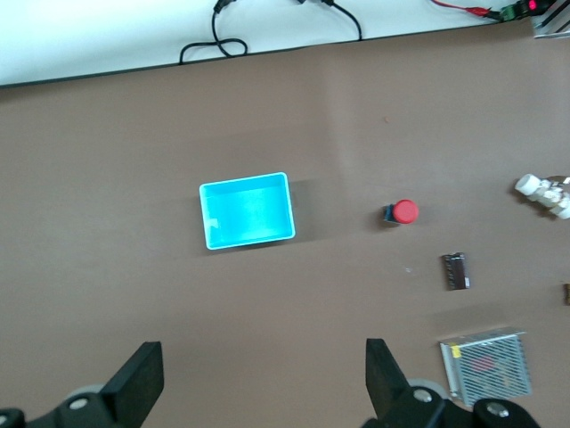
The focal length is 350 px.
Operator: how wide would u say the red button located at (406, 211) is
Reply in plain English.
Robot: Measured across, the red button located at (406, 211) comes to 3.9 cm.
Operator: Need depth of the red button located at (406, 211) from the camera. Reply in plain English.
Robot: Along the camera's viewing axis, the red button located at (406, 211) is 54.2 cm out.
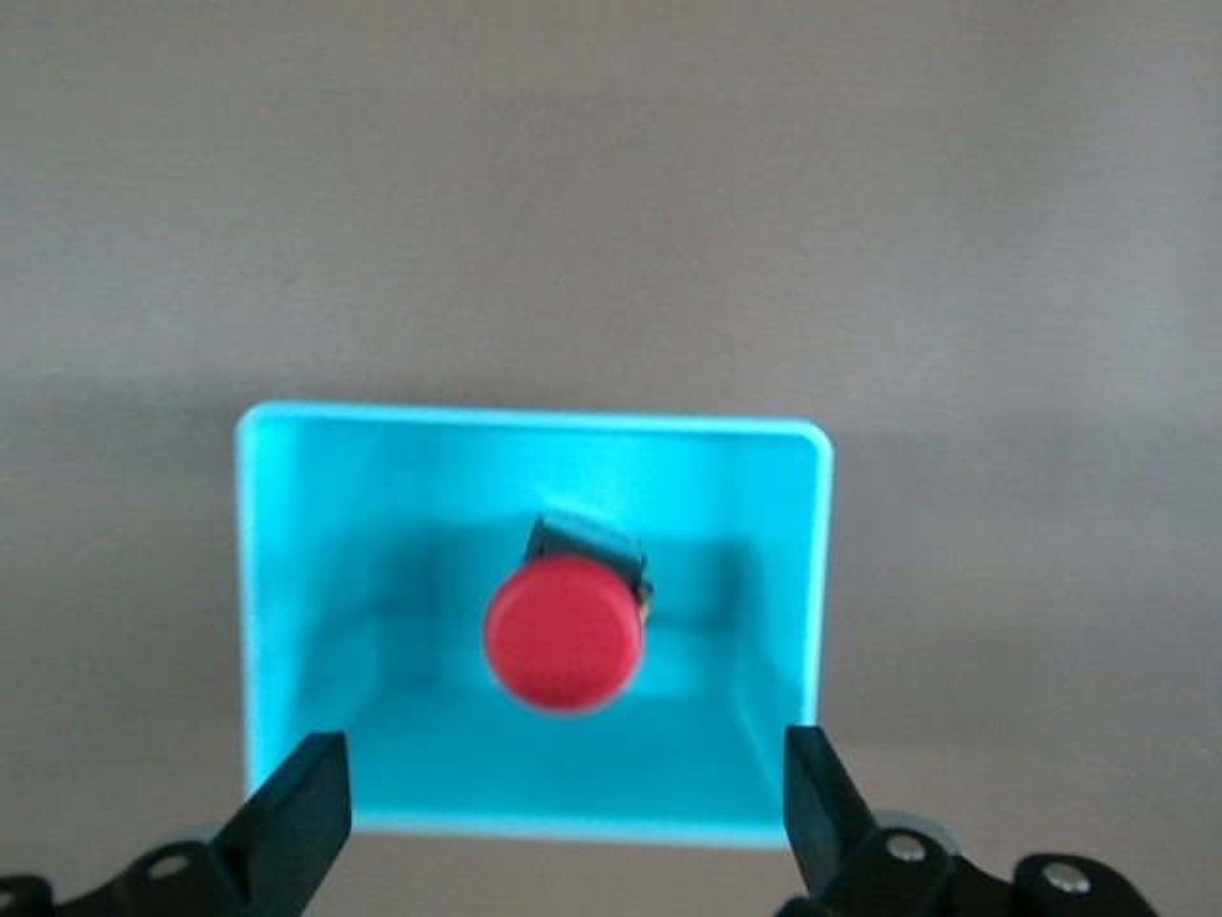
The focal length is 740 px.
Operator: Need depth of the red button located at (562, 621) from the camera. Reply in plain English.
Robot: Along the camera's viewing axis, the red button located at (562, 621) is 17.4 cm out.
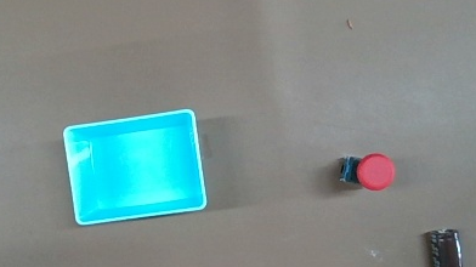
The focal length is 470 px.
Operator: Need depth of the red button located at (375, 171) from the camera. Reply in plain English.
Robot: Along the camera's viewing axis, the red button located at (375, 171) is 48.4 cm out.
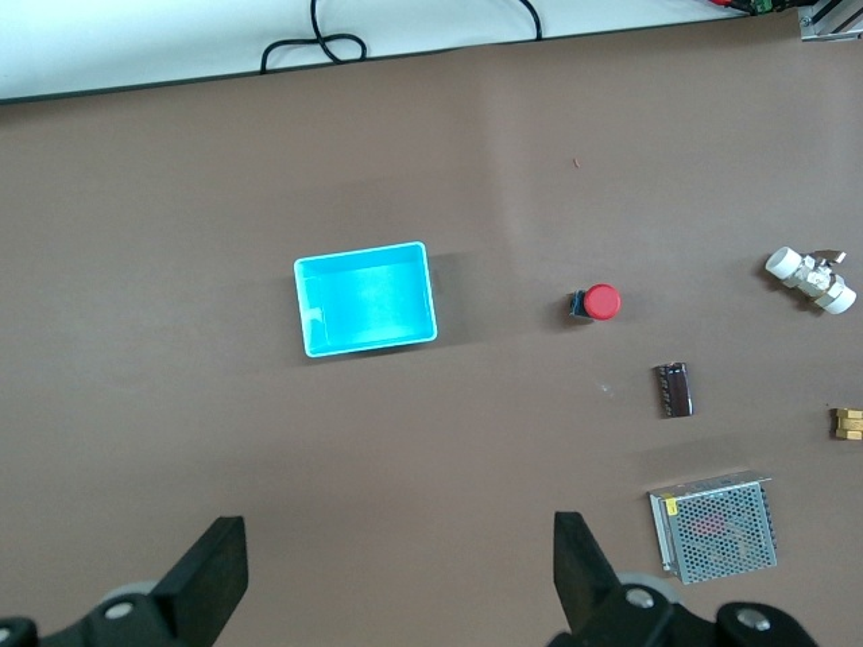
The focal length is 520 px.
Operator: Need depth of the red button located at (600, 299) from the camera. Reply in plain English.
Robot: Along the camera's viewing axis, the red button located at (600, 299) is 55.3 cm out.
